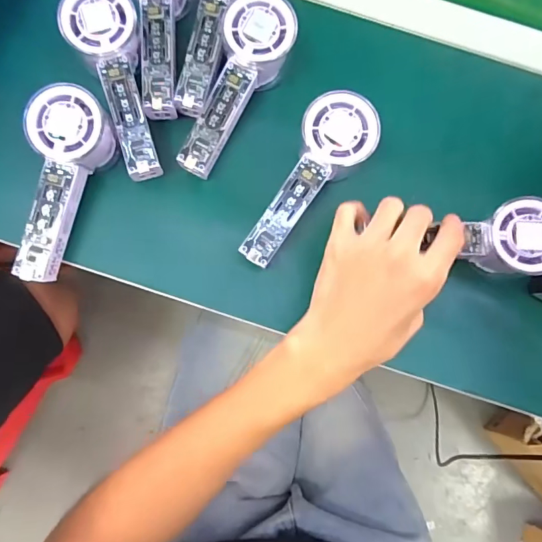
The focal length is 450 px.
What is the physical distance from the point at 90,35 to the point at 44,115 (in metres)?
0.075

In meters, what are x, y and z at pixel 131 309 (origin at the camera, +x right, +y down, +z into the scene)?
(-0.379, 0.105, 1.219)

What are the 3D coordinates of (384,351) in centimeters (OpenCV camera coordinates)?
(7.6, 5.4, 31.2)

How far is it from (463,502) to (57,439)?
1020 millimetres

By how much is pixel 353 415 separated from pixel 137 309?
0.843 meters

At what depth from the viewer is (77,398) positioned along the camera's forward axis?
3.900ft

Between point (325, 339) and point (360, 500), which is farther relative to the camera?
point (360, 500)

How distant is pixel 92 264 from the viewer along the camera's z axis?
1.240 ft

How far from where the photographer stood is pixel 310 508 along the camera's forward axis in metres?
0.449

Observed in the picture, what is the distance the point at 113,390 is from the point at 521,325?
3.564 feet

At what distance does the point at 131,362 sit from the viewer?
4.098 feet

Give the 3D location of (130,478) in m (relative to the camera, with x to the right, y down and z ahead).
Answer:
(-0.100, 0.148, 0.325)

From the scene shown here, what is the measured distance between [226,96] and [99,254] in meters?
0.169

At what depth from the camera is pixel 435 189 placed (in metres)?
0.423

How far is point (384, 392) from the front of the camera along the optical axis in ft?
3.823

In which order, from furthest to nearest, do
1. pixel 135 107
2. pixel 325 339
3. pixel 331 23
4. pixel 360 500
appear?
pixel 360 500 → pixel 331 23 → pixel 135 107 → pixel 325 339

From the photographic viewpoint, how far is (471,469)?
3.685 ft

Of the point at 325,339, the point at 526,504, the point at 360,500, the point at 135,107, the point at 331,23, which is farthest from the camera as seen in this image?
the point at 526,504

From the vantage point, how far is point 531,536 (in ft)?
3.644

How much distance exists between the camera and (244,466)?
0.465m

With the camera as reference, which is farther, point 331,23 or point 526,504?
point 526,504

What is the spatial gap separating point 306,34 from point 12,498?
125.9cm

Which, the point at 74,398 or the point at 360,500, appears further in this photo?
the point at 74,398
